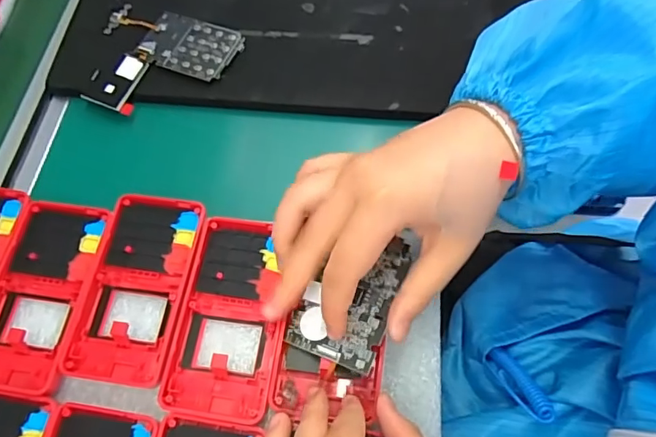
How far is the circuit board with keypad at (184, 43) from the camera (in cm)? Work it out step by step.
Edge pixels: (147, 33), (234, 59)
True size ≈ 7.3 cm
Size in the image = √((234 − 147)² + (59 − 33)²) = 91 px
Focal length ≈ 480 px
Depth = focal length × true size ÷ size in the image = 480 × 7.3 ÷ 91 = 38.5 cm
